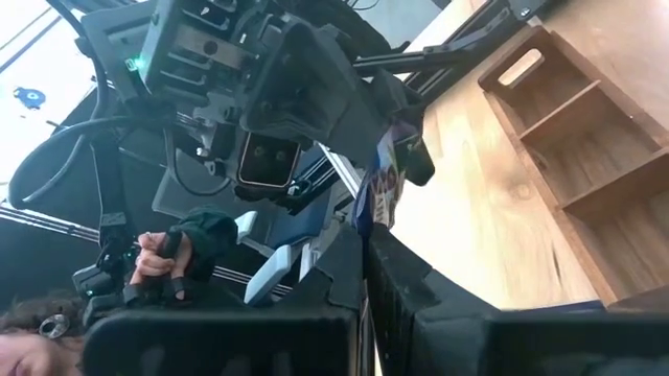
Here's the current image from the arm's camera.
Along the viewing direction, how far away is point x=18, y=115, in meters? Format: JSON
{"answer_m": 1.388}

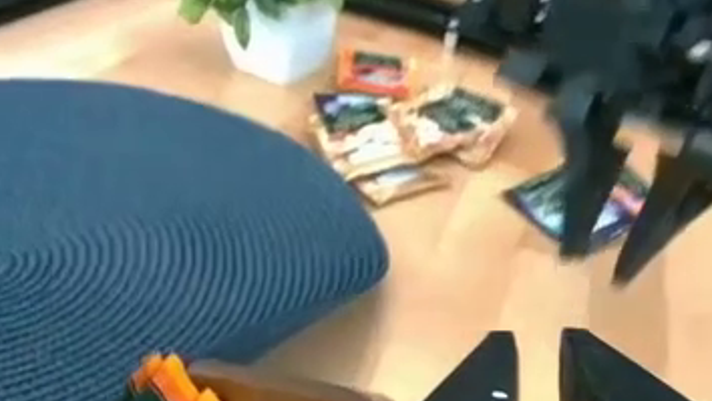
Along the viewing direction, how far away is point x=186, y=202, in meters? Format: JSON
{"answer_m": 0.392}

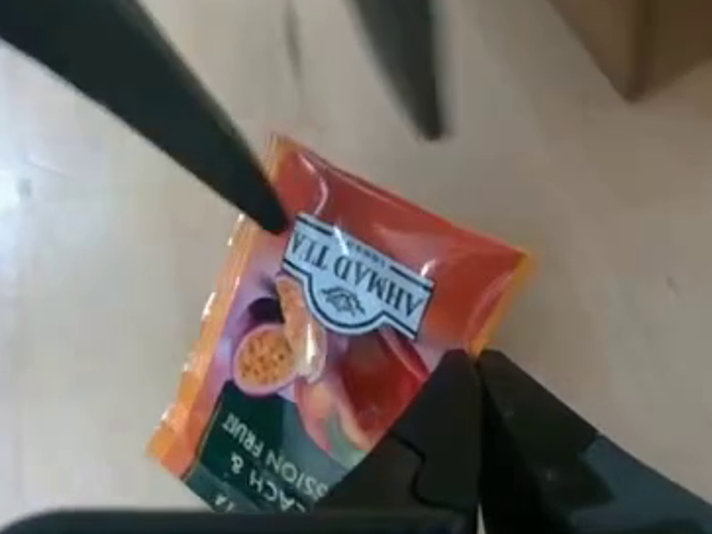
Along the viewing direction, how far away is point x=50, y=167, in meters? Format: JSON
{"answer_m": 0.192}

